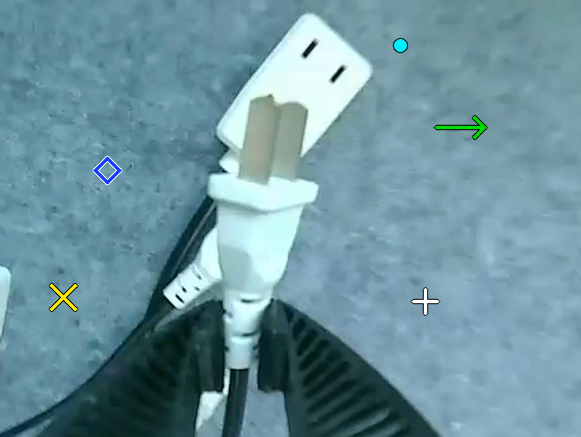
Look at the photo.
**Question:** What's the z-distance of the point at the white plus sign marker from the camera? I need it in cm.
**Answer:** Roughly 20.6 cm.

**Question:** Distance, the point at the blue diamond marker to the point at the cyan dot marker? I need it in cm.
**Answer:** My estimate is 10.9 cm.

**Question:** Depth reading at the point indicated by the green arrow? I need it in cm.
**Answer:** The camera is 19.6 cm from the point indicated by the green arrow.

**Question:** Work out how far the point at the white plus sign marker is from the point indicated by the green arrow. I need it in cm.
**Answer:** approx 6.4 cm

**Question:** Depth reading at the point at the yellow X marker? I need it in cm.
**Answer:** I'd estimate 20.3 cm.

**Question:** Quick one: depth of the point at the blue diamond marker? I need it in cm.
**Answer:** Roughly 19.6 cm.

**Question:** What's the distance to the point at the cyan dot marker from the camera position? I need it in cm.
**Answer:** 19.1 cm, roughly.

